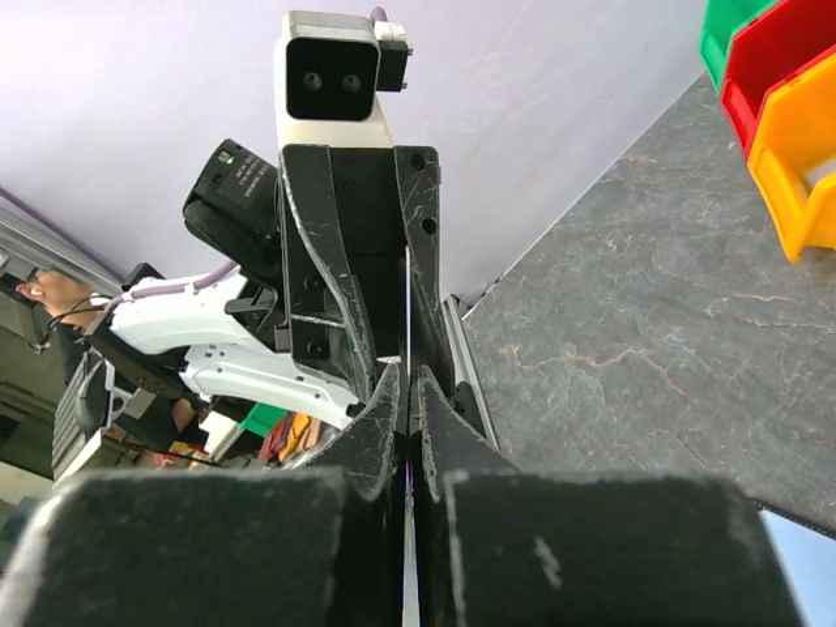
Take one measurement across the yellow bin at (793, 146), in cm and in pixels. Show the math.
Real span ≈ 13.9 cm
Opposite edges: (791, 80), (791, 261)
Apparent span = 261 − 80 = 181 px
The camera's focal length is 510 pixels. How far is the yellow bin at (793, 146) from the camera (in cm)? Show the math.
Distance from the camera = focal length × real span ÷ apparent span = 510 × 13.9 ÷ 181 = 39.2 cm
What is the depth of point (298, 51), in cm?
22.0
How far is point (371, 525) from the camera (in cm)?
4.5
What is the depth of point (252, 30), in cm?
61.1
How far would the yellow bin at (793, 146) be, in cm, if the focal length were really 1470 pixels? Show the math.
Distance from the camera = focal length × real span ÷ apparent span = 1470 × 13.9 ÷ 181 = 112.9 cm
